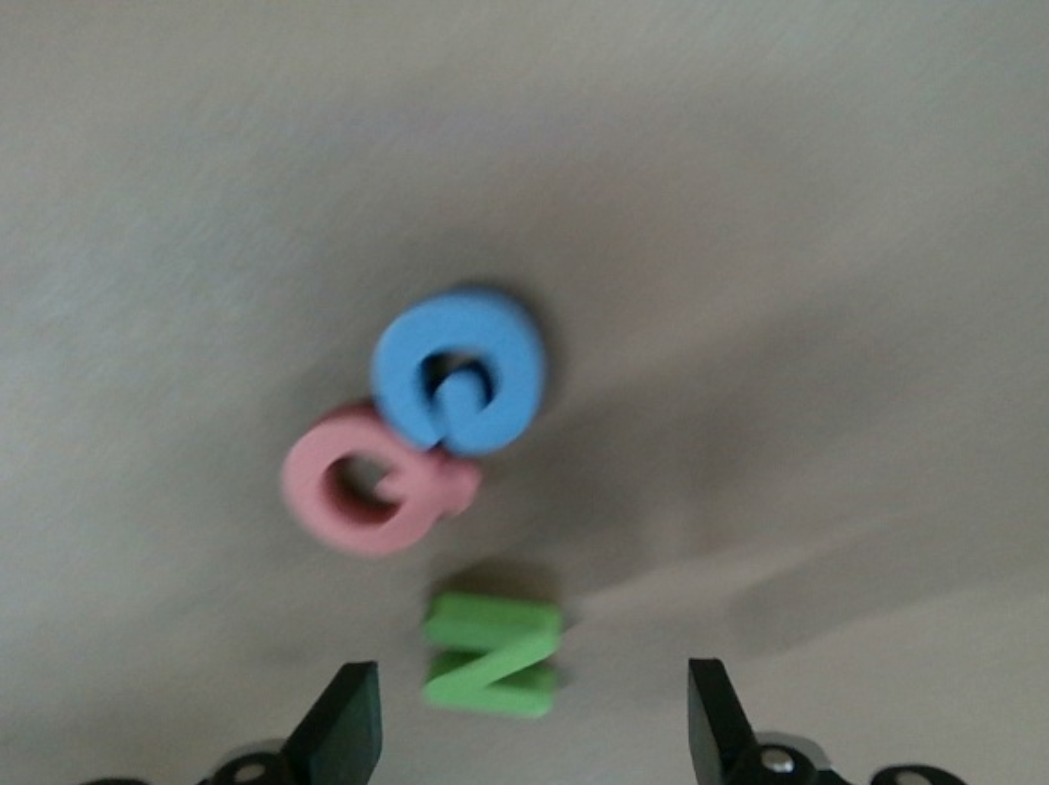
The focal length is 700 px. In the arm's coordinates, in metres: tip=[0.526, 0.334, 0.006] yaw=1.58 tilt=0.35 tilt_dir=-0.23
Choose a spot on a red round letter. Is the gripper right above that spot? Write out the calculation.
Red round letter: pixel (368, 481)
Going straight down, the gripper lands at: (535, 671)
Gap right in the picture: about -0.036 m
Gap up in the picture: about 0.049 m
Picture right, in the arm's axes = (cos(yaw), sin(yaw)) = (cos(1.58), sin(1.58)) = (-0.009, 1.000)
Picture up, in the arm's axes = (-sin(yaw), cos(yaw)) = (-1.000, -0.009)
Move = gap right * picture right + gap up * picture up = -0.036 * (-0.009, 1.000) + 0.049 * (-1.000, -0.009) = (-0.049, -0.036) m
Target = tip + move = (0.526, 0.334) + (-0.049, -0.036) = (0.477, 0.298) m
Distance to move = sqrt((-0.049)^2 + (-0.036)^2) = 0.061 m
Lined up (within 0.02 m)? 0.061 >= 0.02, so no
